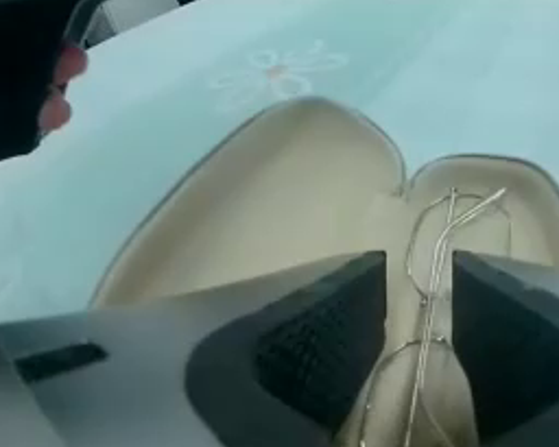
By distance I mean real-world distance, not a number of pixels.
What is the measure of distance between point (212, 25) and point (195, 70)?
0.22 m

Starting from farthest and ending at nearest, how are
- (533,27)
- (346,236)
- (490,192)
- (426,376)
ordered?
(533,27) → (346,236) → (490,192) → (426,376)

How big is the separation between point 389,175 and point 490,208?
0.214ft

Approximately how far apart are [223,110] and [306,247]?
0.602 feet

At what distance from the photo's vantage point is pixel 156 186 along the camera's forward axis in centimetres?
27.3

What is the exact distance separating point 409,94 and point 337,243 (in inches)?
5.71

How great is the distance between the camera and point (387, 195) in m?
0.19

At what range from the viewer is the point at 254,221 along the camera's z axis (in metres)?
0.22

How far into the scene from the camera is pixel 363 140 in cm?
21.8

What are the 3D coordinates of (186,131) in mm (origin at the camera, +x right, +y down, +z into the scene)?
(-88, -79, 315)

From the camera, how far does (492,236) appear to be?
14.8 centimetres

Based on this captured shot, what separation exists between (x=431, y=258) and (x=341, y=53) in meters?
0.27

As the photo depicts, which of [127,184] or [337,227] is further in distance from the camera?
[127,184]

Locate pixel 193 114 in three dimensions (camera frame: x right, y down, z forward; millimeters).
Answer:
(-89, -102, 334)

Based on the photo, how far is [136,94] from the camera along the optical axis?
16.50 inches

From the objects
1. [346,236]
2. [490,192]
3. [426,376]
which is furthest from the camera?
[346,236]

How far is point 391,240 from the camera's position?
6.92 inches

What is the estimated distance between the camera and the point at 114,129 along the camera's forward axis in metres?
0.37

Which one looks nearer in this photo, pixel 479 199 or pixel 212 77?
pixel 479 199

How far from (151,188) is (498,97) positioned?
0.28 m

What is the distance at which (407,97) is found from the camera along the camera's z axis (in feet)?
0.80

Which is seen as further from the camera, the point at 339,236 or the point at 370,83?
the point at 370,83

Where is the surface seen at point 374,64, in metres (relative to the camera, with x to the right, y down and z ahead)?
(0.088, -0.156, 0.296)
